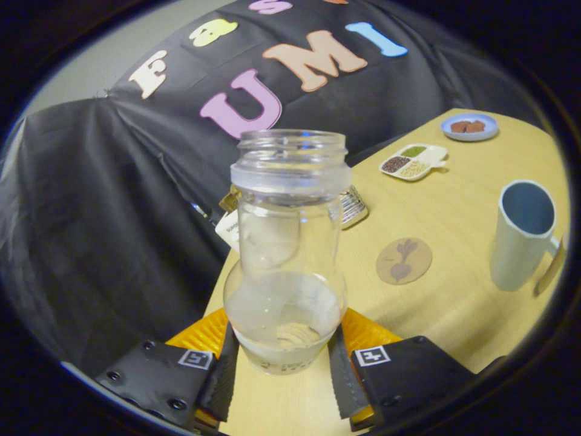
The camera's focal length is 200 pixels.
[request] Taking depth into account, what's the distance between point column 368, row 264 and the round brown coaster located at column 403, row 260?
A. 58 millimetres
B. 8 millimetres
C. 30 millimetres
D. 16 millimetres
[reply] A
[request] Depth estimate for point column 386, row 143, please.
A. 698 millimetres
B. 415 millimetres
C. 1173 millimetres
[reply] A
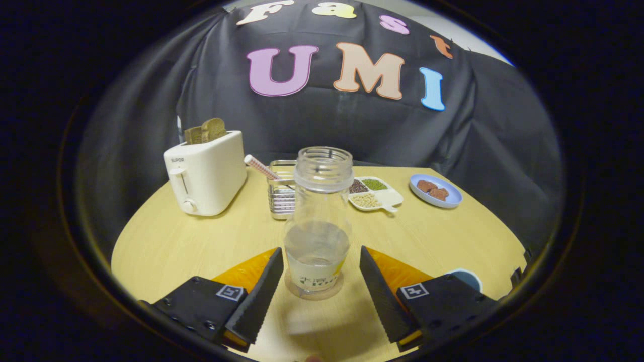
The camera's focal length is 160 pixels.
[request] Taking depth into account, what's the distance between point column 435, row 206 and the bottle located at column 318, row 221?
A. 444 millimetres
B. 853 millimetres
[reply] A
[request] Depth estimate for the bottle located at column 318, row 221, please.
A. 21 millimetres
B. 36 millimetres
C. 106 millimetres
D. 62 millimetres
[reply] C
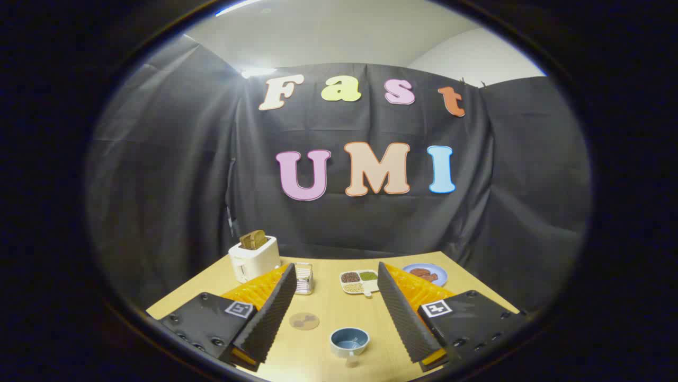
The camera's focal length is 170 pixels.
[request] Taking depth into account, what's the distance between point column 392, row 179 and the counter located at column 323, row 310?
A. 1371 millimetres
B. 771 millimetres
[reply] B
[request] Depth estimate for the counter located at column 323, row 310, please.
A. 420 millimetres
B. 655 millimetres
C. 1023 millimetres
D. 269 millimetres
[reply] A
